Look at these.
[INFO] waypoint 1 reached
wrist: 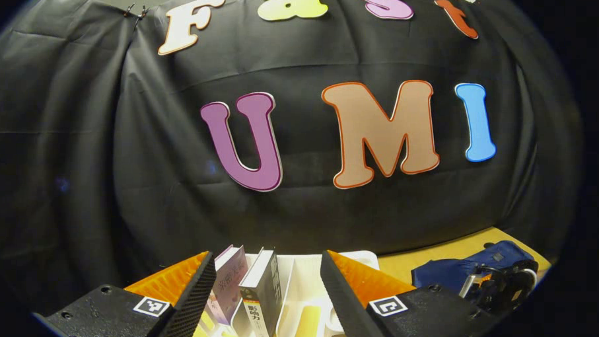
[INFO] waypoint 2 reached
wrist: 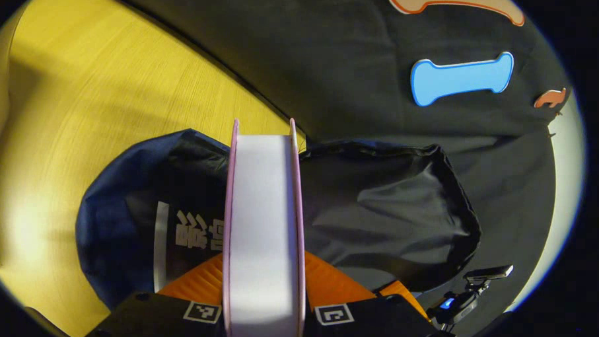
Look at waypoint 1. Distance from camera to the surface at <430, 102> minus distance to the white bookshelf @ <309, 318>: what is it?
130mm

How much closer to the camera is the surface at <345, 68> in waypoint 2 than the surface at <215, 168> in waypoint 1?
314mm

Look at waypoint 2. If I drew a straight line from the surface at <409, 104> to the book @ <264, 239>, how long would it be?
493mm

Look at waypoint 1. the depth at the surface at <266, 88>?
576mm

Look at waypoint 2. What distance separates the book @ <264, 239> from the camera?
97mm

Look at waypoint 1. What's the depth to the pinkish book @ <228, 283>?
345mm

